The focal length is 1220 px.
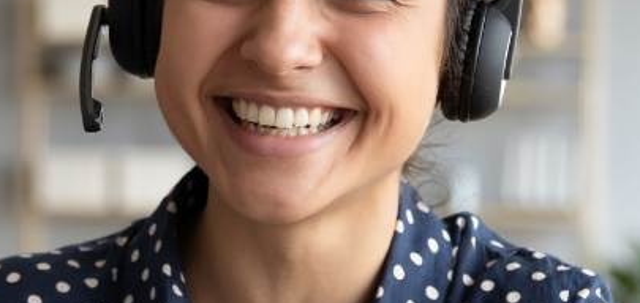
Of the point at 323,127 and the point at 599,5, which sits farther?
the point at 599,5

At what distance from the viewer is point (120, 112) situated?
4.43 meters

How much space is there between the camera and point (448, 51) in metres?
1.08

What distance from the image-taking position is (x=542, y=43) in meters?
4.25

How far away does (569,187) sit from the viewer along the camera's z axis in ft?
13.9

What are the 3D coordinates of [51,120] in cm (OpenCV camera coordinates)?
(-99, -11, 447)

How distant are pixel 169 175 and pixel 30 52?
2.33 ft

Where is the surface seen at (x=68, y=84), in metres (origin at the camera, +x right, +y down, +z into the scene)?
(-0.89, -0.24, 4.31)

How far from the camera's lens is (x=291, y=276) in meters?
1.06

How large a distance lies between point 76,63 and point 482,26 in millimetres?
3391

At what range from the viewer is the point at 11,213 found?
4.44 metres

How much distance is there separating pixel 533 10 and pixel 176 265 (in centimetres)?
333

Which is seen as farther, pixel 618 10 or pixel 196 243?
pixel 618 10

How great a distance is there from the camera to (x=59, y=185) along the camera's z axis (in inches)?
167

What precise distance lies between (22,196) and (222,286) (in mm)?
3444

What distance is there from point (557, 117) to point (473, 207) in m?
0.44

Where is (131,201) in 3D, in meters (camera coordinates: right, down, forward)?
(-0.65, 0.17, 4.20)

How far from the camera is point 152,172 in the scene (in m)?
4.21

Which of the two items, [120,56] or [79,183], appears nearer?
[120,56]

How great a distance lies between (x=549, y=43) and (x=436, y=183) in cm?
291

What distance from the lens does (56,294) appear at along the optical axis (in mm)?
1078
